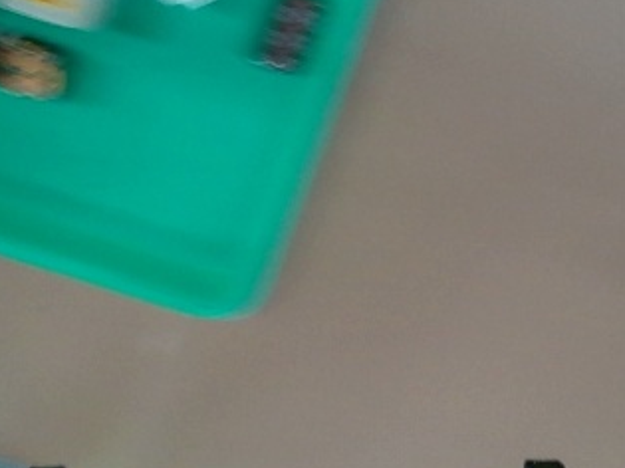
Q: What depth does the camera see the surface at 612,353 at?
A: 60.6 centimeters
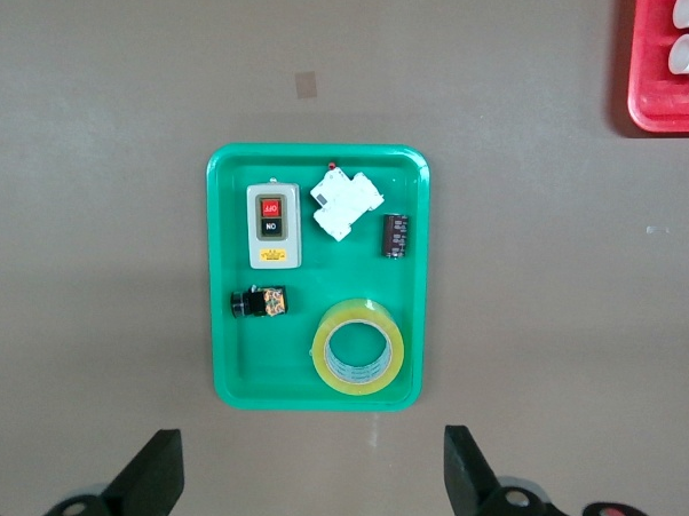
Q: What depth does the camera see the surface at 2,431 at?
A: 60.0 centimeters
